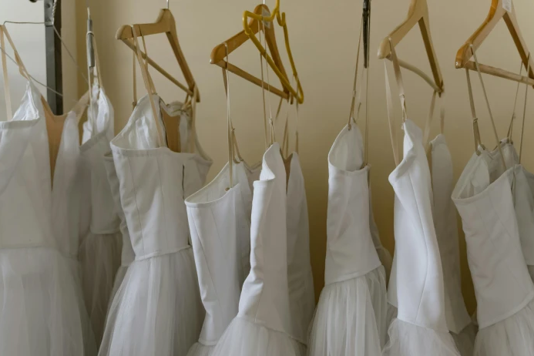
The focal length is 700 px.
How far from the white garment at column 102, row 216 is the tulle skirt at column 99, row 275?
0.12 m
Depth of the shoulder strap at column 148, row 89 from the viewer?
1.31 m
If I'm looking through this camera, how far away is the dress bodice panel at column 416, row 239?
1.20 m
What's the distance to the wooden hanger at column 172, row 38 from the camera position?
1.38 m
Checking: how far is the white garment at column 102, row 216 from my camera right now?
1.43 m
